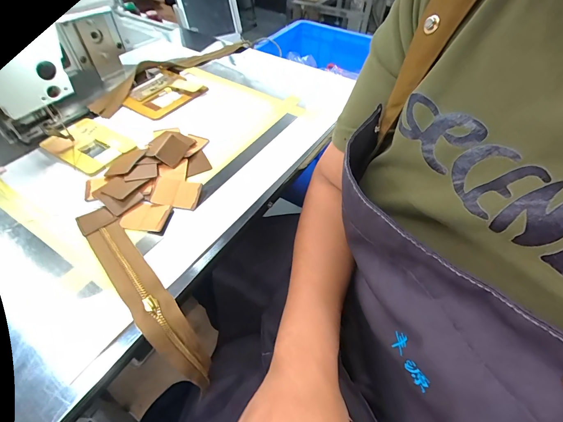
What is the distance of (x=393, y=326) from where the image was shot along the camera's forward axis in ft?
0.675

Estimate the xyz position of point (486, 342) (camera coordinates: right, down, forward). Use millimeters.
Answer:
(104, 67, 147)

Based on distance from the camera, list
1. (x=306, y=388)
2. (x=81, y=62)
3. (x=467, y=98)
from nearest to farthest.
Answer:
1. (x=467, y=98)
2. (x=306, y=388)
3. (x=81, y=62)

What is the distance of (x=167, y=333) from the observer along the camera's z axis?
0.849 feet

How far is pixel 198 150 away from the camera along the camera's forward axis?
0.382 m

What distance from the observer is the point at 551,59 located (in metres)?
0.139

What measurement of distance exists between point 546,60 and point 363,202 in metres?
0.111

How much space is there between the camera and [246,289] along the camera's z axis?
1.549 feet

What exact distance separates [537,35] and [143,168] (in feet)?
1.160

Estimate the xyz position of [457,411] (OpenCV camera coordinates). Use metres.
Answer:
(0.094, 0.107, 0.156)

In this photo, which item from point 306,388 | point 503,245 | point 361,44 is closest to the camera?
point 503,245

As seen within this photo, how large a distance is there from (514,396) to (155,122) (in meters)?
0.456

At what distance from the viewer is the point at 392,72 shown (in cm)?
24.1

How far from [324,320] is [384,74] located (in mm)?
219

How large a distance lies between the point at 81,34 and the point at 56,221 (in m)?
0.305

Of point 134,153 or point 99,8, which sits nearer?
point 99,8

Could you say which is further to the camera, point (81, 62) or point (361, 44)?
point (361, 44)

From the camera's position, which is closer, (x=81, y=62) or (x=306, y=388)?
(x=306, y=388)

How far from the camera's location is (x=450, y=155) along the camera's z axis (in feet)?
0.586

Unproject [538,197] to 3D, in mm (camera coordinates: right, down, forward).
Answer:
(121, -6, 137)

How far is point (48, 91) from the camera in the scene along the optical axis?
30.4cm

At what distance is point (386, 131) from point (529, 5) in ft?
0.331

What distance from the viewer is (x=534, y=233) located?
5.38 inches
